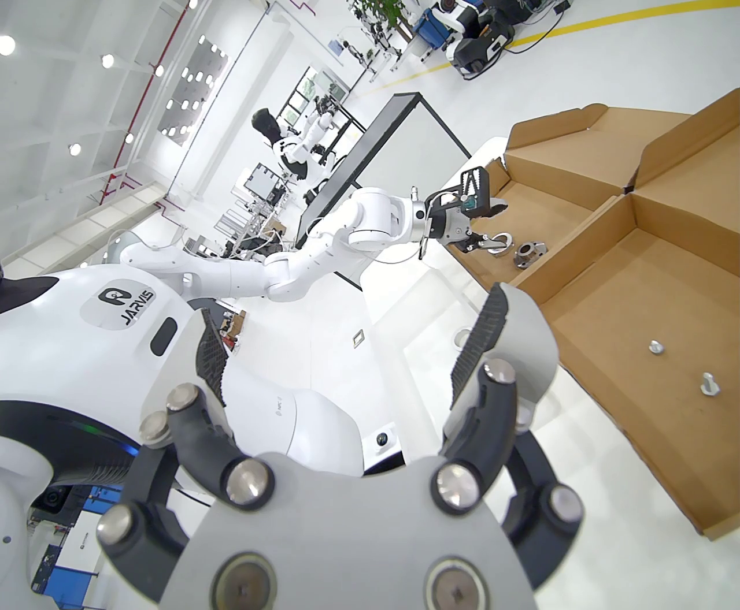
- Range to the spot at column 237, row 155 in millimeters?
= 4880
- Range to the spot at column 282, row 44 in millimeters?
= 4081
- Range to the spot at column 296, row 423 in millimeters?
= 492
